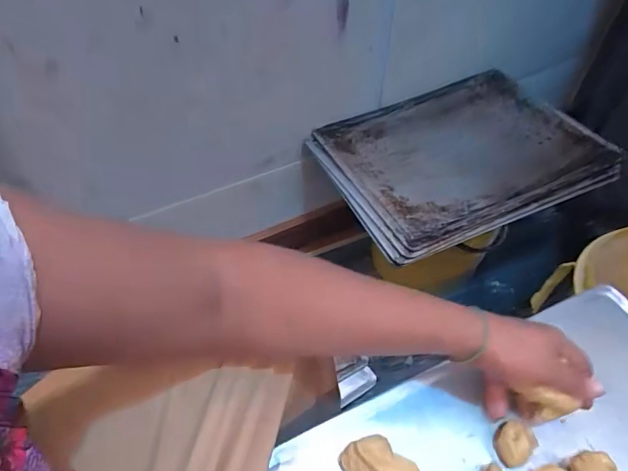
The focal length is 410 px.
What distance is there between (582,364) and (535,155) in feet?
1.512

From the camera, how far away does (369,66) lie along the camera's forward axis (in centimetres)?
83.1

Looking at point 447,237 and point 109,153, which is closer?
point 447,237

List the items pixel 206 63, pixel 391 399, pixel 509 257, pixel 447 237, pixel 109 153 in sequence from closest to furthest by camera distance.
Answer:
1. pixel 391 399
2. pixel 447 237
3. pixel 206 63
4. pixel 509 257
5. pixel 109 153

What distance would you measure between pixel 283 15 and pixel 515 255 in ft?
2.202

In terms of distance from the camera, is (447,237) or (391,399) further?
(447,237)

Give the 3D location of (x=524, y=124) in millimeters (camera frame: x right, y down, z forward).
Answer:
(384, -203, 764)

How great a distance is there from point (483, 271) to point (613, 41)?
639 mm

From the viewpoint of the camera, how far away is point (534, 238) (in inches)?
34.77

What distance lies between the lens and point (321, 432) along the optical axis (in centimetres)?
39.7

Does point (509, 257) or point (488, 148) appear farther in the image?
point (509, 257)

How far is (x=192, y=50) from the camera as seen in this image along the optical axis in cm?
75.0

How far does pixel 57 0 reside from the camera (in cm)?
62.9

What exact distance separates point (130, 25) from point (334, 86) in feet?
1.370

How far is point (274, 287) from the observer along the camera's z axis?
31.7 cm

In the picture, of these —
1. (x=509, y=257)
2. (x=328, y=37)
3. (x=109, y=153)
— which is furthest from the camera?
(x=109, y=153)

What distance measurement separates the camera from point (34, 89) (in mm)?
831

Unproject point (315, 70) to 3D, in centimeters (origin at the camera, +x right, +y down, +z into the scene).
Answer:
(0.4, -33.3, 83.3)

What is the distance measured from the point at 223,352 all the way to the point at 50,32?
0.679 meters

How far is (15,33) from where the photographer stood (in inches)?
28.09

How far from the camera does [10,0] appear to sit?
65.6 centimetres

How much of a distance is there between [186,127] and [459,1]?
675mm

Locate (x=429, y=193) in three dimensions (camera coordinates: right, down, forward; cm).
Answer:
(19.3, -7.1, 69.5)
